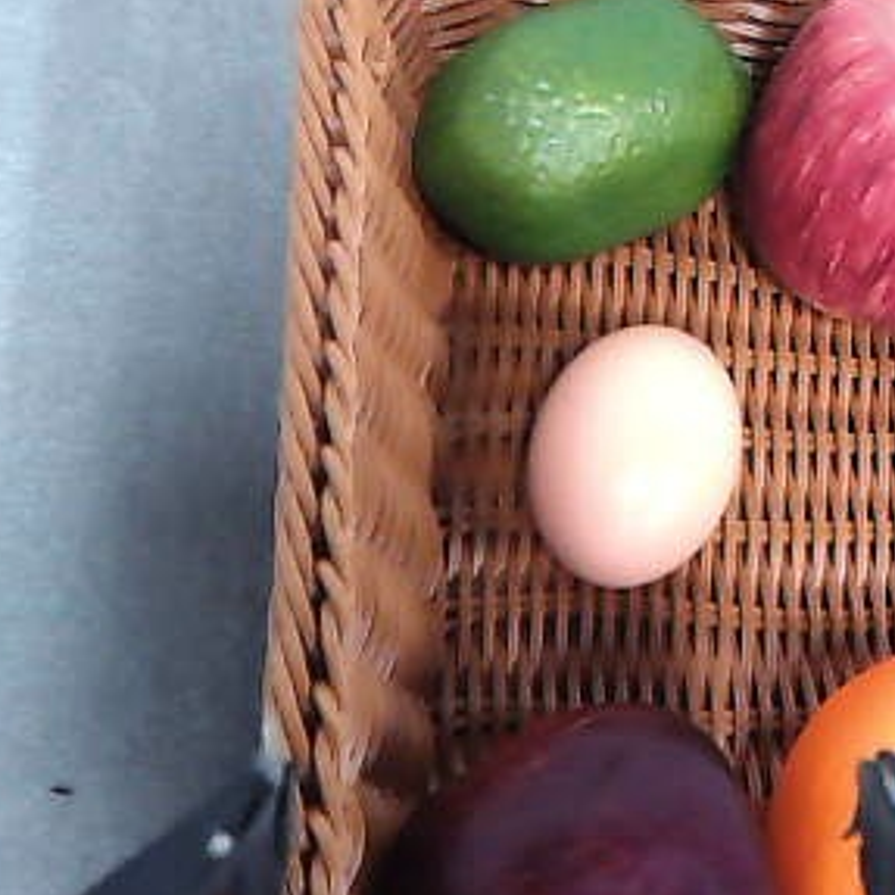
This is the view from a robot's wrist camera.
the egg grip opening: 4 cm.
